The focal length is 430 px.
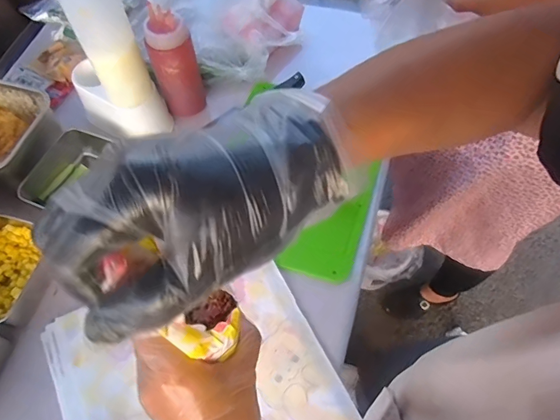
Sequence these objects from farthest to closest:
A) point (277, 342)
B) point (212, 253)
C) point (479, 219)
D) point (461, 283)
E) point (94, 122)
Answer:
point (461, 283) → point (479, 219) → point (94, 122) → point (277, 342) → point (212, 253)

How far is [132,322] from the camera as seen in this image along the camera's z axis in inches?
6.13

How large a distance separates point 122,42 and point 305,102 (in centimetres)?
46.4

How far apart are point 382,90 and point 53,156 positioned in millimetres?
602

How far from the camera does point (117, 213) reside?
14.6cm

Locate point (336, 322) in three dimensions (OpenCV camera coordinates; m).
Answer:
(0.074, 0.148, 0.561)

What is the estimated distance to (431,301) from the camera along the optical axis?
4.424 feet

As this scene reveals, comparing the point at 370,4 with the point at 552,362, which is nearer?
the point at 552,362

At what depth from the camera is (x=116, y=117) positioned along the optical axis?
2.182 feet

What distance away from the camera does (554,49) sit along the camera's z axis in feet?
0.779

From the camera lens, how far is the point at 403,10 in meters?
0.589

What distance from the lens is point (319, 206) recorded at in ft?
0.596

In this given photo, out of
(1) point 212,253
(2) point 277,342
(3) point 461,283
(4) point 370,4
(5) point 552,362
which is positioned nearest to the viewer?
(1) point 212,253

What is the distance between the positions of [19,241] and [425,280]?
45.28 inches

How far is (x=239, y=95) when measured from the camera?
739mm

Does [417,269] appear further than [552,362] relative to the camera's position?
Yes

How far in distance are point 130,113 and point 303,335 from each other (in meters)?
0.419

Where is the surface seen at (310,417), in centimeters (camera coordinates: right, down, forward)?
(3.6, 24.1, 49.3)

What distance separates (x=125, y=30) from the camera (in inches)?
21.91

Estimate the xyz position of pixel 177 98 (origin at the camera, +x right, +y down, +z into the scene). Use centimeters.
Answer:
(-16.4, -17.8, 69.2)

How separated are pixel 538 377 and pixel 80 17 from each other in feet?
1.884

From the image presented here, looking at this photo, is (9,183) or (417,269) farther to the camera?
(417,269)

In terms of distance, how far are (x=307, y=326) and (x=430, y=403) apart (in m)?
0.228
